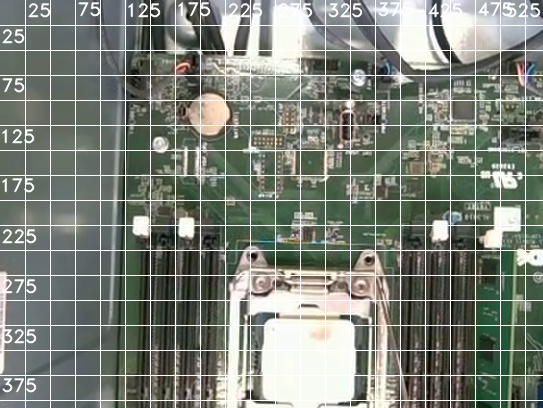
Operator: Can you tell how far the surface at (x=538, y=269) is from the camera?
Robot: Looks like 10.1 in.
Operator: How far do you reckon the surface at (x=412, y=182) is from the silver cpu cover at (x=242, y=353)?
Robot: Somewhere around 4.5 in.
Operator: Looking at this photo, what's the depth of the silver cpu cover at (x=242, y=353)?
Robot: The depth is 10.0 in.
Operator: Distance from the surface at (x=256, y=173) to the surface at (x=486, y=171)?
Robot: They're about 4.4 in apart.
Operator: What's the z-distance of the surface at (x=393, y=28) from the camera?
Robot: Roughly 11.0 in.
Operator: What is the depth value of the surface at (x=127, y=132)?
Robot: Somewhere near 10.5 in.
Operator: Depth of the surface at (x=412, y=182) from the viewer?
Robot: Maybe 10.2 in.
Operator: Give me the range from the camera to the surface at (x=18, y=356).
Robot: 6.6 in.
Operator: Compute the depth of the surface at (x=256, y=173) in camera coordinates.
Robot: Depth: 10.4 in.
